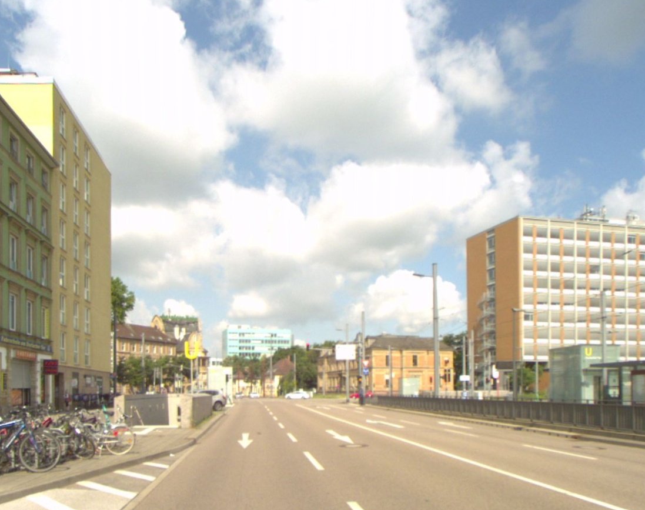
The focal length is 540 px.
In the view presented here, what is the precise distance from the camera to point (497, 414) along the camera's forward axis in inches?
951

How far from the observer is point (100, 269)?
46720mm

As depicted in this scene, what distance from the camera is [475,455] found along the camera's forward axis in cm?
1193

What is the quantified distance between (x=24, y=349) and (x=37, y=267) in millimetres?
5817

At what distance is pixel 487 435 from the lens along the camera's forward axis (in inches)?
719

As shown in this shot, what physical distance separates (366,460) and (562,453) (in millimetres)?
5186

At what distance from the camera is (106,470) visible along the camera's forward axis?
30.3ft

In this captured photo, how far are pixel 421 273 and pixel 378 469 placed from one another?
24663mm

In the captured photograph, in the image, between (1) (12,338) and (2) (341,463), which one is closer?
(2) (341,463)

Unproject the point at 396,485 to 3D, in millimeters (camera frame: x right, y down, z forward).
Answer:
(1214, 3694, 8288)

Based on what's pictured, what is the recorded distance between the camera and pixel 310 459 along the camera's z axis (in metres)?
11.4

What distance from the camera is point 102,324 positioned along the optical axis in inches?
1814

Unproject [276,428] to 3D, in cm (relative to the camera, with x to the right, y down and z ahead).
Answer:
(-184, 682, 2035)

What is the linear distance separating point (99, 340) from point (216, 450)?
3485cm

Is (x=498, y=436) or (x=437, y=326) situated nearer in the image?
(x=498, y=436)

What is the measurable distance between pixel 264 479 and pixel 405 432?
32.6 feet

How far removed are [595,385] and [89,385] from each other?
37465mm

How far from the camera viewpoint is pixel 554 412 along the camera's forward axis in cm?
1969

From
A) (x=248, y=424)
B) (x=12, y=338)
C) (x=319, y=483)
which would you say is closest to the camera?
(x=319, y=483)

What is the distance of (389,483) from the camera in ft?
27.5

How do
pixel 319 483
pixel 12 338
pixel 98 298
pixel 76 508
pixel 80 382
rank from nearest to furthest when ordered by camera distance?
pixel 76 508 < pixel 319 483 < pixel 12 338 < pixel 80 382 < pixel 98 298

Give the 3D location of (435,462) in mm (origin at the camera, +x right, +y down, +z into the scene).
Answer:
(2305, 4208, 10637)
